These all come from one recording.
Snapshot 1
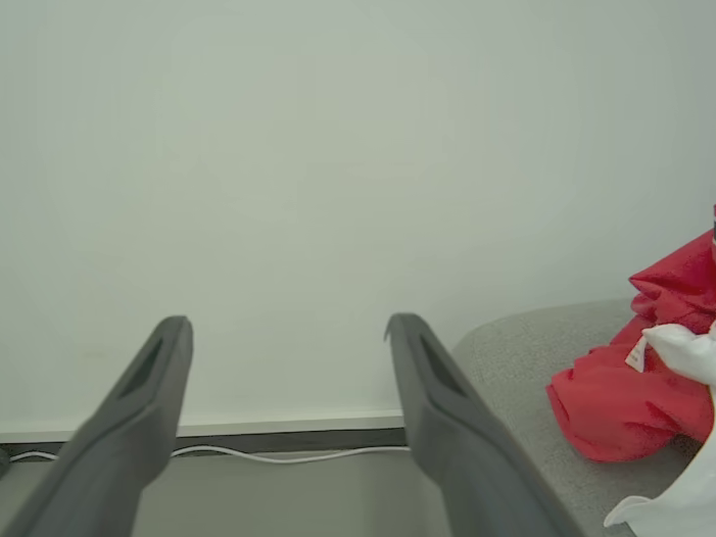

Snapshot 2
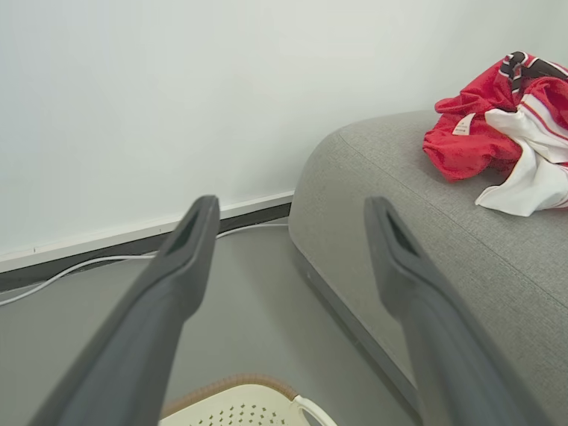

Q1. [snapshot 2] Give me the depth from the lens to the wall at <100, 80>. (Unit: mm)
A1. 460

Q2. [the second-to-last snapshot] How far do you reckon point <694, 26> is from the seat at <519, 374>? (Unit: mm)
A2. 380

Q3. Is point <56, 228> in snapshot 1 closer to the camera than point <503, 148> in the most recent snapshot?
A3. no

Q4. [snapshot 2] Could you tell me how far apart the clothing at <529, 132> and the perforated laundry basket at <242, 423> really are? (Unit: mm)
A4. 452

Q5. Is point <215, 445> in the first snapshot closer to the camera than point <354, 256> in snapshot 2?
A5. no

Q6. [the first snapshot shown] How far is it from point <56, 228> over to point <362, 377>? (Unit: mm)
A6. 441

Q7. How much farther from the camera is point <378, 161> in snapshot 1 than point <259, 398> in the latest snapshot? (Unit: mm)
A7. 164

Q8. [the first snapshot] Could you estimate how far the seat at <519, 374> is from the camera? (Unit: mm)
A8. 414

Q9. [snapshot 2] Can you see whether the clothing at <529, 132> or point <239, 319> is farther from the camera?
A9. point <239, 319>

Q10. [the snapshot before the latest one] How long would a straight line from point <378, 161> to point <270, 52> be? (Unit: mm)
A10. 161

